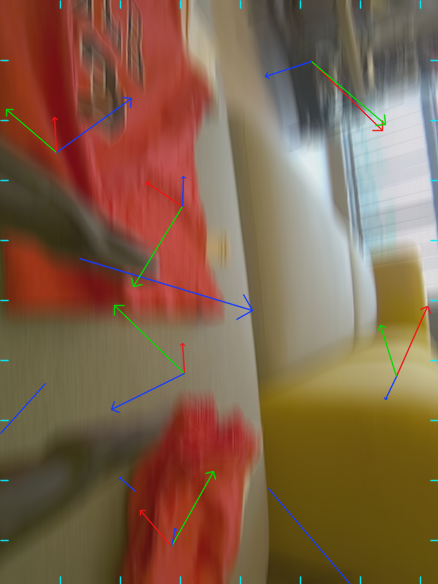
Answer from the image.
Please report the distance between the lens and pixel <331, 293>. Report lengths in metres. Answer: The z-distance from the camera to pixel <331, 293> is 1.180 m.
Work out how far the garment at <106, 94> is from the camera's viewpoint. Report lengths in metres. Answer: The distance from the camera to the garment at <106, 94> comes out to 0.292 m.
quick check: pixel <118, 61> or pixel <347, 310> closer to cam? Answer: Comparing pixel <118, 61> with pixel <347, 310>, the nearer to the camera is pixel <118, 61>.
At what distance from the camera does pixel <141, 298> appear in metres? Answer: In camera coordinates, pixel <141, 298> has a depth of 0.284 m.
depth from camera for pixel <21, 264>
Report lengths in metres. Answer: The z-distance from the camera to pixel <21, 264> is 0.198 m.
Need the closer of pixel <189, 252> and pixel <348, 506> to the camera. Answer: The nearer to the camera, of pixel <189, 252> and pixel <348, 506>, is pixel <189, 252>.
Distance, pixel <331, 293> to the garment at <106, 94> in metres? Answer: The actual distance between pixel <331, 293> and the garment at <106, 94> is close to 1.002 m.
